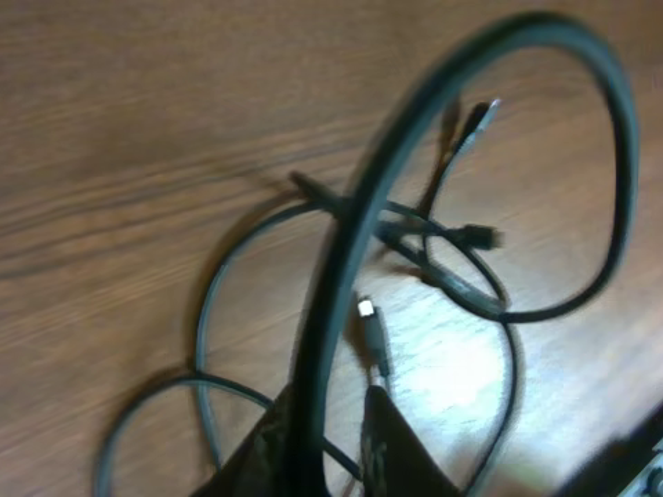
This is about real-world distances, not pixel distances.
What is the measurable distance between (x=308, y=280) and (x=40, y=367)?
143 millimetres

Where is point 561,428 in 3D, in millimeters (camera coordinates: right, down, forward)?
(194, 152, 369)

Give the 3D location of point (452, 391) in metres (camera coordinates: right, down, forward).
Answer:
(0.087, 0.103, 0.320)

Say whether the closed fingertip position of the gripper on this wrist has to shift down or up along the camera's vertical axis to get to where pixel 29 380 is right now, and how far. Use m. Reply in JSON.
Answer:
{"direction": "down", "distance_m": 0.029}

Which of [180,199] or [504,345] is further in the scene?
[504,345]

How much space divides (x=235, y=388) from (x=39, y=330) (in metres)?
0.10

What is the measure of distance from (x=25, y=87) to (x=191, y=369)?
0.16m

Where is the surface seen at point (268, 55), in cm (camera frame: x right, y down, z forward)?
(-3.7, -11.4, 26.5)

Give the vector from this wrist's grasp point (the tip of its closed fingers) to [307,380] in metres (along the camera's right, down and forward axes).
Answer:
(-0.006, -0.010, -0.015)

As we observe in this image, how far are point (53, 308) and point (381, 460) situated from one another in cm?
20.8

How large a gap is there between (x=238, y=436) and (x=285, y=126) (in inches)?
7.18

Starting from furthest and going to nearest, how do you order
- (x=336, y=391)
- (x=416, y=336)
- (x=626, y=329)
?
1. (x=626, y=329)
2. (x=416, y=336)
3. (x=336, y=391)

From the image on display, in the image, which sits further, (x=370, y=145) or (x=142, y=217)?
(x=370, y=145)

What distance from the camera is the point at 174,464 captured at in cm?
24.1

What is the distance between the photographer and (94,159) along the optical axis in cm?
22.7

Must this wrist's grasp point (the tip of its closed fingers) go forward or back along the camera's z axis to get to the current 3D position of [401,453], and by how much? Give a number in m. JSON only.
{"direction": "back", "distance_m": 0.030}

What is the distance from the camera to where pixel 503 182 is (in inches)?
13.47

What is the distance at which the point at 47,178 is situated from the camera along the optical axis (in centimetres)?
21.8

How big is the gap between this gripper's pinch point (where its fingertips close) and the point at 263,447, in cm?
3.2

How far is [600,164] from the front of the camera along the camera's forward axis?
1.288ft

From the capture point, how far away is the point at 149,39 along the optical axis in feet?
0.78

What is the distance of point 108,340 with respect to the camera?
0.749 ft

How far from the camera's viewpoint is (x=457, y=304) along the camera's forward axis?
1.060ft

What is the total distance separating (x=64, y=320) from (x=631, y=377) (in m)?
0.46

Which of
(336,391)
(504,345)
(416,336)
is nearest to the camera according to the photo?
(336,391)

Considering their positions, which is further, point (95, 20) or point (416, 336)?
point (416, 336)

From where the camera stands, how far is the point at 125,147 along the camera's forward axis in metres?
0.23
